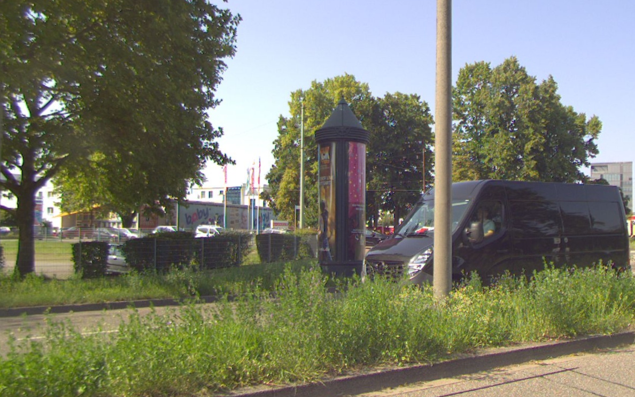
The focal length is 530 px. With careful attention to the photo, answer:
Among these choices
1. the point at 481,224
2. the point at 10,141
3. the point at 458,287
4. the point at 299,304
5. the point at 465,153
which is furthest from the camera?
the point at 465,153

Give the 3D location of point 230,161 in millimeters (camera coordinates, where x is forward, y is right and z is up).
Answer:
(19317, -3073, 1276)

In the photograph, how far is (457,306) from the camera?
19.5ft

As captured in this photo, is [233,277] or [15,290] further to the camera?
[233,277]

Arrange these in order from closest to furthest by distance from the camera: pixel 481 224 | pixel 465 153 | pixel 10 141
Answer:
pixel 481 224, pixel 10 141, pixel 465 153

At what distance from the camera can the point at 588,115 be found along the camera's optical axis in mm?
66580

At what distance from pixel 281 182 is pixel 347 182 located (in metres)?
62.6

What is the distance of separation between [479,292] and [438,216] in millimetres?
1426

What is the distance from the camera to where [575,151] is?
2487 inches

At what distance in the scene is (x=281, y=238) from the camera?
29496mm

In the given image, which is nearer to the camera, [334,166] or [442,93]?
[442,93]

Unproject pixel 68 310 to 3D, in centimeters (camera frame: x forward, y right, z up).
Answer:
(1063, -478, -208)

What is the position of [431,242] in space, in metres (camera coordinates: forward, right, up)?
(6.17, 1.37, -0.50)

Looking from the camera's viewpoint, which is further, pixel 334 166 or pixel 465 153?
pixel 465 153

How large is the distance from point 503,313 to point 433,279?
1.24 metres

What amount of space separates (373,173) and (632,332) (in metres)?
64.8

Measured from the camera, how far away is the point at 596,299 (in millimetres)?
6890

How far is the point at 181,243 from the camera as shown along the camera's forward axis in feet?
72.8

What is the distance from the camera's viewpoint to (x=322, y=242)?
15.6 meters

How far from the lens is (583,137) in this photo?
66670 millimetres

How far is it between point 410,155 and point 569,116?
22529mm

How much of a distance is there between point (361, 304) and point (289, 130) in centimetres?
7167

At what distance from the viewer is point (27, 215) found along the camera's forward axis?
68.5 ft
